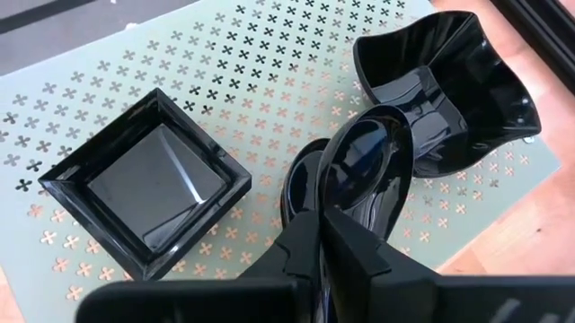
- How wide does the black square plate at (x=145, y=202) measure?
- 6.5 cm
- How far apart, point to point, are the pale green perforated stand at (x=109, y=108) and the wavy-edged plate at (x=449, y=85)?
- 21.7 cm
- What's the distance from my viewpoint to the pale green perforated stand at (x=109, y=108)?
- 17.1 cm
